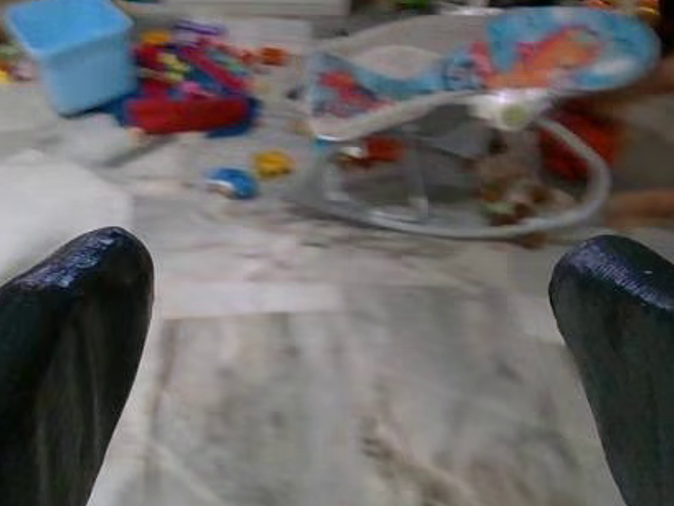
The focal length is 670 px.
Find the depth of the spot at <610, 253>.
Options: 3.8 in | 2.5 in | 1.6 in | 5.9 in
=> 3.8 in
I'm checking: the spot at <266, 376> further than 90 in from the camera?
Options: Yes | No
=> No
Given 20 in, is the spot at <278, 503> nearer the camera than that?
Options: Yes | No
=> No
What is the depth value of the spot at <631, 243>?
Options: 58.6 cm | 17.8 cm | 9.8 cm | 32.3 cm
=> 9.8 cm
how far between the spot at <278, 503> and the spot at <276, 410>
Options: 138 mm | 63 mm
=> 138 mm
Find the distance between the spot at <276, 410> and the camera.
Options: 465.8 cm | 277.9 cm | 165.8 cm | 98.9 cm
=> 98.9 cm
